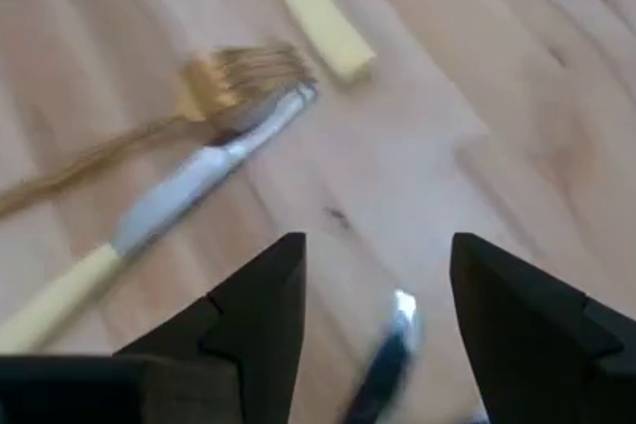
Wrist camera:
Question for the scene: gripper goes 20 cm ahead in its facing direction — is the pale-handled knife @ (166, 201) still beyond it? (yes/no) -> No
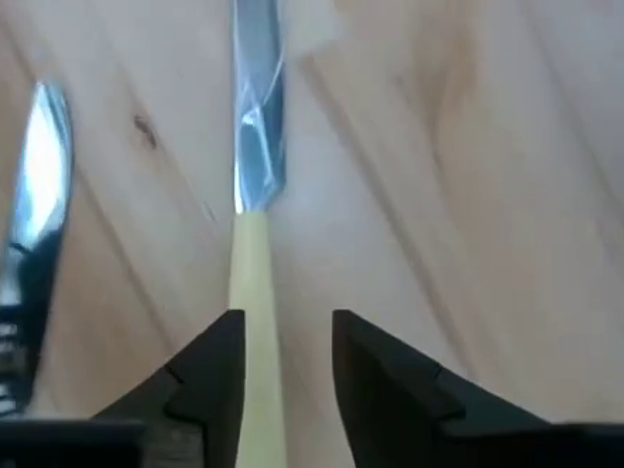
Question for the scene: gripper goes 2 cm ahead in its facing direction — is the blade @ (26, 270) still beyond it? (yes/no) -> Yes
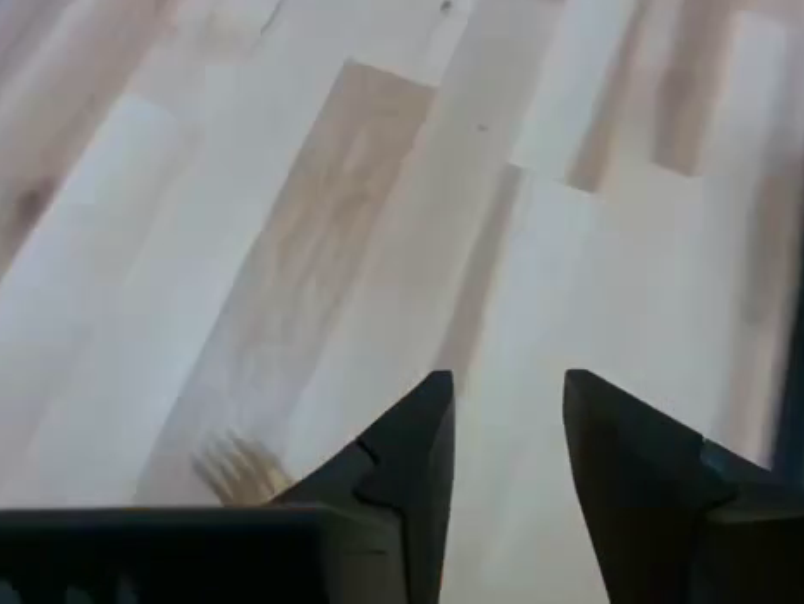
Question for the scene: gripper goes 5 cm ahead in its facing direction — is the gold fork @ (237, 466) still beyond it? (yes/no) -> Yes
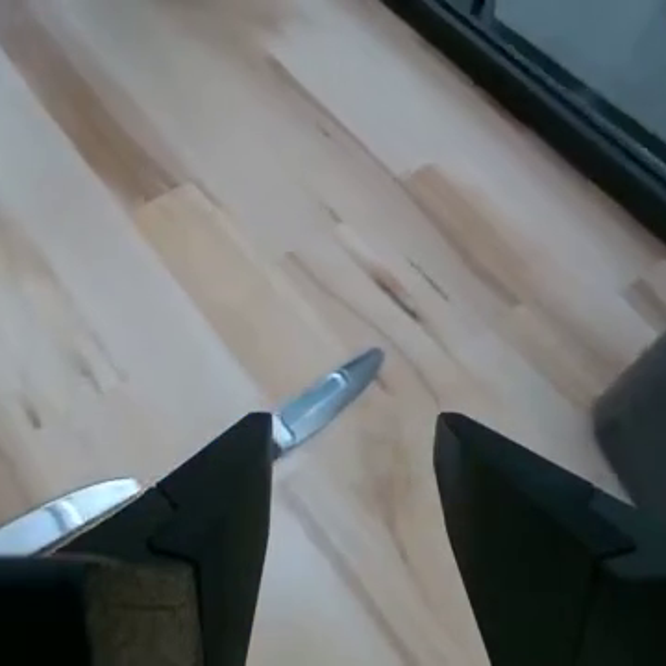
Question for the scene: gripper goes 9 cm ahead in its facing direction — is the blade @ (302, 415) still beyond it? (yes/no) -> Yes
